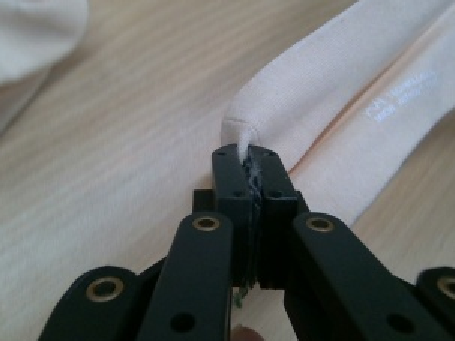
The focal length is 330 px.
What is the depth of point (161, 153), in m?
0.14
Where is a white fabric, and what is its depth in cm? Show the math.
Location: (341, 105)
Edges: (333, 20), (426, 132)
Span in the image = sqrt((426 - 333)^2 + (132 - 20)^2) = 146 px
Real span: about 5.4 cm
Depth = focal length * real span / span in the image = 330 * 5.4 / 146 = 12.2 cm
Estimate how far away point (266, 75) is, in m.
0.10
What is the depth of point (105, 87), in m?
0.14
